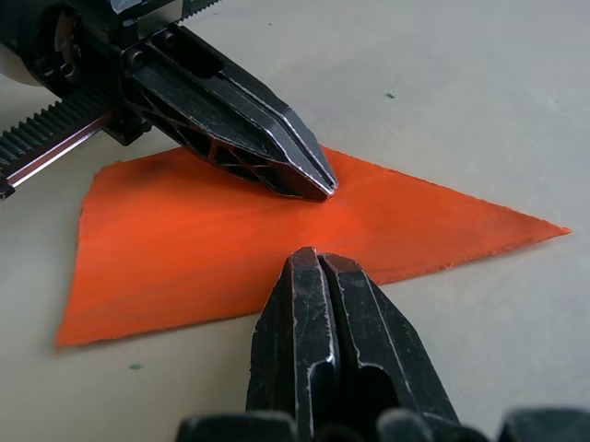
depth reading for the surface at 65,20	11.0cm
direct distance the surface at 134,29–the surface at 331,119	7.7cm
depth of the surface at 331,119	14.8cm
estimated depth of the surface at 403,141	13.4cm
